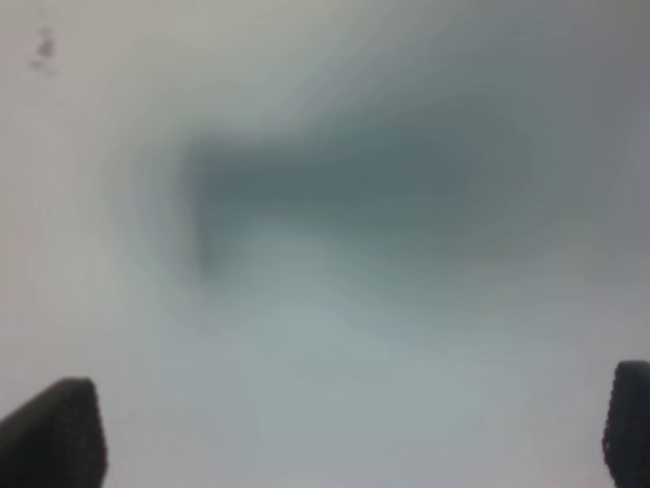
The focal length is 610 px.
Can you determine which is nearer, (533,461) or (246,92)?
(246,92)

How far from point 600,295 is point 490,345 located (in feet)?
0.107

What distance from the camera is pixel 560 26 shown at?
14.8 cm

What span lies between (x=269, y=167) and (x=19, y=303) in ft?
0.281

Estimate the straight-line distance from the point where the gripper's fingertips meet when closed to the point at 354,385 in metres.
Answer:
0.065

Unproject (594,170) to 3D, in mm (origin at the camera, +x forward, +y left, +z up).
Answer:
(158, -70, 20)

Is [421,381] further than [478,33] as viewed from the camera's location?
Yes

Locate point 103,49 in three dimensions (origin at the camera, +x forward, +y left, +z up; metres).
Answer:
(0.155, 0.055, 0.050)

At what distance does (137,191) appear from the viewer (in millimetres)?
168

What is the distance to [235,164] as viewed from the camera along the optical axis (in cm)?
16.3

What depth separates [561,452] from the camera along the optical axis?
7.38 inches

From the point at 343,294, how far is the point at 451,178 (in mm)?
44

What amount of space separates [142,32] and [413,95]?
0.228ft

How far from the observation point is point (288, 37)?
5.98 inches

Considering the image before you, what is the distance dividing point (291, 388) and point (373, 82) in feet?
0.303

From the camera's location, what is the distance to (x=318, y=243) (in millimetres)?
170

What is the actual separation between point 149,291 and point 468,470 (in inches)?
4.39

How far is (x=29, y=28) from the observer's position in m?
0.155

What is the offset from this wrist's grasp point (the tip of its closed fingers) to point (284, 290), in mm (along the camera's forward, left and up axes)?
(55, 16, 19)

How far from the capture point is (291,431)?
191 millimetres

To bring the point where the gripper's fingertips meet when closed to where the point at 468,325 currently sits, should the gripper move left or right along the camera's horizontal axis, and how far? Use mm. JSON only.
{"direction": "right", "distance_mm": 37}

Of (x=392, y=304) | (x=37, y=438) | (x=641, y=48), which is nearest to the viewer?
(x=37, y=438)

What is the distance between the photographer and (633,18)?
0.146 m

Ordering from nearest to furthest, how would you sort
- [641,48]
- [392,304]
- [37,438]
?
[37,438] → [641,48] → [392,304]

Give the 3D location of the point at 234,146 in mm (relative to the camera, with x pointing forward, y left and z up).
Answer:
(162, 23, 27)

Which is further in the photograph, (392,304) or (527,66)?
(392,304)

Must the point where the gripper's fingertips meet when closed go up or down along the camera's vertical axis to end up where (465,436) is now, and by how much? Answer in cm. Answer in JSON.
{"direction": "down", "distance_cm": 2.7}
